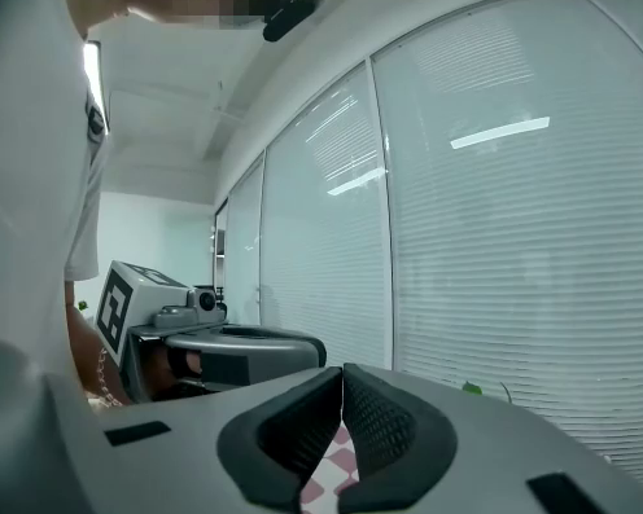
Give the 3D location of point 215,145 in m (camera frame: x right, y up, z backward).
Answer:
(-1.800, 1.860, -2.918)

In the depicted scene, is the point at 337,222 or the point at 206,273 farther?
the point at 206,273

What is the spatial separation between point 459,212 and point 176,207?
3.621 meters

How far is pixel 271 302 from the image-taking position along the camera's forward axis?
4.225ft

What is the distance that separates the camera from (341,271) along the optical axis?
31.97 inches

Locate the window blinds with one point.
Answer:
(556,238)

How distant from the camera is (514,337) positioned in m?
0.331

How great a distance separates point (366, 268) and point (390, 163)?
0.403 m

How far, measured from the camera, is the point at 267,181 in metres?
1.457

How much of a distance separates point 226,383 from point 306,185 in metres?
1.054

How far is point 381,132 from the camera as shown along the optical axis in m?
0.688

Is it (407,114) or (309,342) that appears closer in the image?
(309,342)

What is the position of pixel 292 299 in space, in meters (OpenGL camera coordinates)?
(-0.167, -0.240, -1.093)

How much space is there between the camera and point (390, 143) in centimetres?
65.9

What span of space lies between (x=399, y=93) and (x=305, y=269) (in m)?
0.915

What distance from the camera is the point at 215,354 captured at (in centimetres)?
10.5

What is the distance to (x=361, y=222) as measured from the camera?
74.5 cm

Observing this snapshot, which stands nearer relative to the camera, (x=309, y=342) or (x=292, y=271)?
(x=309, y=342)
